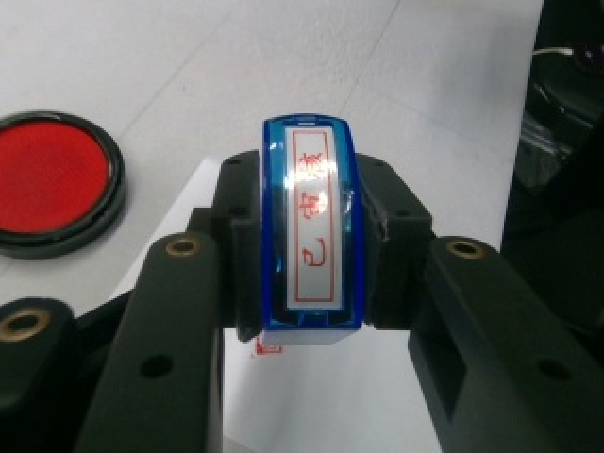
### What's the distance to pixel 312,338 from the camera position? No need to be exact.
104 mm.

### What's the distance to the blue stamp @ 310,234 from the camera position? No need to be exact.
89 mm.

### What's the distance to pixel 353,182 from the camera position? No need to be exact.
93 mm.

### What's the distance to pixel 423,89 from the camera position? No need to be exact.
266 mm.

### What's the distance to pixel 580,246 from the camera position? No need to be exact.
248 mm.

